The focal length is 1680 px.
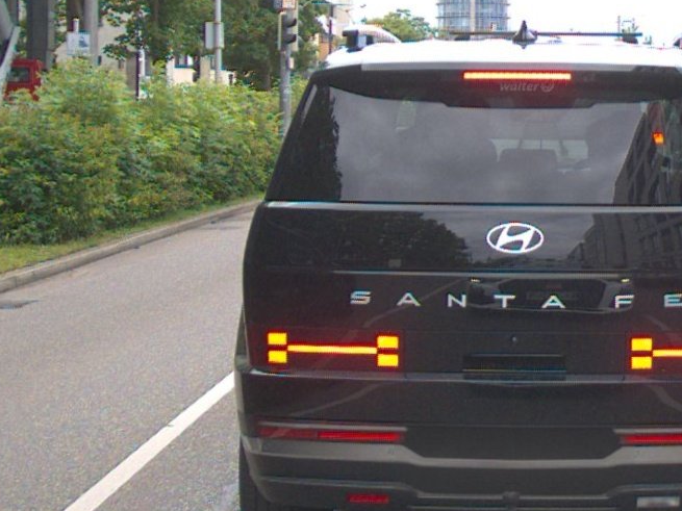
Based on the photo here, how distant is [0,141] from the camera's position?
18.1m

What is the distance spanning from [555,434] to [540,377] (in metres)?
0.17

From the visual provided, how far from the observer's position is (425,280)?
16.2 ft

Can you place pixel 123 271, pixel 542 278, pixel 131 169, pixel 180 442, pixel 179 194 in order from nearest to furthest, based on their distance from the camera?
pixel 542 278 → pixel 180 442 → pixel 123 271 → pixel 131 169 → pixel 179 194

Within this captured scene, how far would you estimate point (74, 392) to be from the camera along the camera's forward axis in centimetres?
982

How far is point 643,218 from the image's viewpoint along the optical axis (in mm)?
4762

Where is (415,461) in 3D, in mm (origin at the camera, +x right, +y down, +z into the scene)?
(218, 565, 4931)

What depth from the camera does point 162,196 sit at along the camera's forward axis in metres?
21.4

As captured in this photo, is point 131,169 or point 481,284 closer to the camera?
point 481,284

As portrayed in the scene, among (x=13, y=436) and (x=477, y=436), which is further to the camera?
(x=13, y=436)

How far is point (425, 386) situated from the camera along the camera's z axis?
493 centimetres

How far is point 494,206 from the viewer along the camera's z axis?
4861mm

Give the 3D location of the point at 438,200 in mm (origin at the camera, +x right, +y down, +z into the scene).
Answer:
(283, -151, 4909)

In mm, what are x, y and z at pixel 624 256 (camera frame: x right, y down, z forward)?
(790, 6, 4685)

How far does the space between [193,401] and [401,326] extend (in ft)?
14.4

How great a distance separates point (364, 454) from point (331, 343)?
32 cm

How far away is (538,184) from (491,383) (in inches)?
22.4

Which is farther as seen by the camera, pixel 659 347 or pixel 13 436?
pixel 13 436

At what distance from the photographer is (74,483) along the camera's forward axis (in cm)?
731

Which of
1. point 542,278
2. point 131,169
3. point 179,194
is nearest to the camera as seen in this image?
point 542,278

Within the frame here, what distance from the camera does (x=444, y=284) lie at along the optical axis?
16.1 ft

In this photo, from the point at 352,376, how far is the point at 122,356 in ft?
20.9

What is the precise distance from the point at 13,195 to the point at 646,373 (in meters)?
13.5
